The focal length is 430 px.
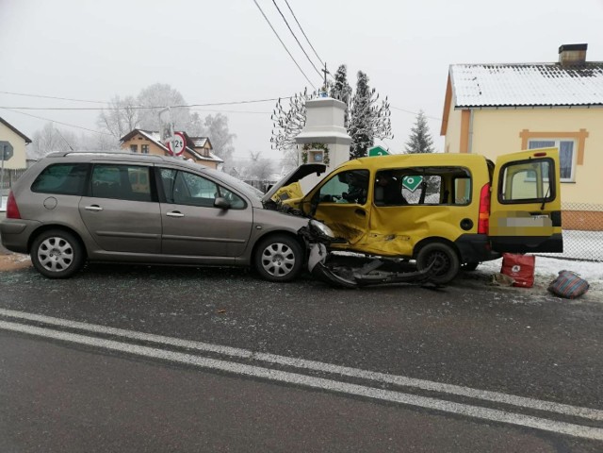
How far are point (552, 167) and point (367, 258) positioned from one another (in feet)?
9.85

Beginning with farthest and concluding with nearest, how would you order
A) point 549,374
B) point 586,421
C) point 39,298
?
point 39,298, point 549,374, point 586,421

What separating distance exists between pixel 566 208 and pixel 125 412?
13902 mm

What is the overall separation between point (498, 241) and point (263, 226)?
3125 millimetres

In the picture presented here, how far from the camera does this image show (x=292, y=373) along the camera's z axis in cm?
333

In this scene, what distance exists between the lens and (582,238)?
1130 cm

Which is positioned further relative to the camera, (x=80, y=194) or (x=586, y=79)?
(x=586, y=79)

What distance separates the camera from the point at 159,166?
19.4ft

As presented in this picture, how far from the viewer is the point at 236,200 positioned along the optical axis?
5.93 metres

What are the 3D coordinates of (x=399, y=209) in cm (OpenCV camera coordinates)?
(143, -24, 636)

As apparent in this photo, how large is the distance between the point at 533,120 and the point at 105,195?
42.2 feet

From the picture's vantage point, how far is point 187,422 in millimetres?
2641

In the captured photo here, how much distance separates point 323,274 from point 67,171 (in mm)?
3744

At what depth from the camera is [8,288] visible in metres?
5.37

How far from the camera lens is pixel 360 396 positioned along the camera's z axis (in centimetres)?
300

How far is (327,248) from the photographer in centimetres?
639

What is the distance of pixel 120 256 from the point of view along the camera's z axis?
229 inches

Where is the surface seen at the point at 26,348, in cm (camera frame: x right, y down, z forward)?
(-230, 102, 363)

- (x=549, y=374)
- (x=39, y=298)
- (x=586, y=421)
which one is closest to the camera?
(x=586, y=421)

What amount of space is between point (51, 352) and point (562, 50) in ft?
62.5

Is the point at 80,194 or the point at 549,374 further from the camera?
the point at 80,194

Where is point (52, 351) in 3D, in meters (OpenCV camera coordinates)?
(-2.07, 1.04, 3.60)

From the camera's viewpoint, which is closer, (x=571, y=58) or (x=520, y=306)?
(x=520, y=306)
